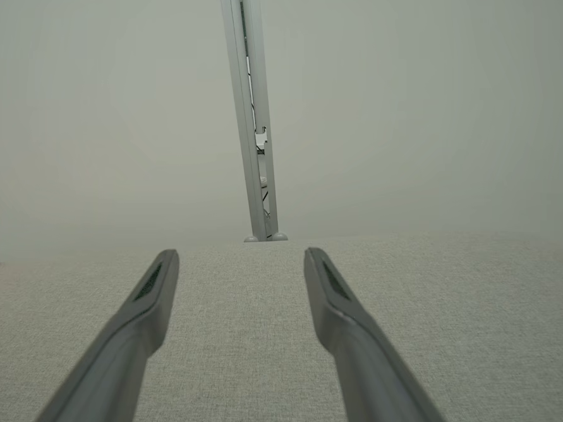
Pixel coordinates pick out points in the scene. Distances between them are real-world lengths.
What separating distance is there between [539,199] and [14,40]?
1.194 metres

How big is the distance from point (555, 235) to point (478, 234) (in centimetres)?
44.7

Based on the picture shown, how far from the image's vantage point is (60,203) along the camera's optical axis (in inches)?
29.10

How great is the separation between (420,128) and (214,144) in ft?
1.421

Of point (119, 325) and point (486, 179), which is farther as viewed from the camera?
point (486, 179)

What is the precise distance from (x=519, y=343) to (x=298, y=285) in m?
0.193

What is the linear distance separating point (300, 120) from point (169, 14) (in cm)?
33.9

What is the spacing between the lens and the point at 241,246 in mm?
469

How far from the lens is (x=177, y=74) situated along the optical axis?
0.628 metres

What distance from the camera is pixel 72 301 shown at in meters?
0.343

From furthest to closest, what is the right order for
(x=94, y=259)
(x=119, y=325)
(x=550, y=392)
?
(x=94, y=259) → (x=550, y=392) → (x=119, y=325)

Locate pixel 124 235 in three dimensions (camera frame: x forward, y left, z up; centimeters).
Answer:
(77.6, 41.0, -6.5)

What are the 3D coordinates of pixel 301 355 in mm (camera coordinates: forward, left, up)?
(265, -16, -119)

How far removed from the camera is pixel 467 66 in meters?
0.636

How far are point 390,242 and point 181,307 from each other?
294 mm

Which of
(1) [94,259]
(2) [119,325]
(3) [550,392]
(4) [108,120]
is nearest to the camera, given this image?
(2) [119,325]

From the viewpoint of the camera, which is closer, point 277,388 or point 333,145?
point 277,388

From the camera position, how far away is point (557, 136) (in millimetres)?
687

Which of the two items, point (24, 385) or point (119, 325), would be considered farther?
point (24, 385)

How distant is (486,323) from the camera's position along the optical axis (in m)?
0.300

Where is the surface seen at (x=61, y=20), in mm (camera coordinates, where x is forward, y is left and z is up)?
(575, 455, 399)

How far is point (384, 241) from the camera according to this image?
464 mm

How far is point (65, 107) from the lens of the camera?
0.645 m
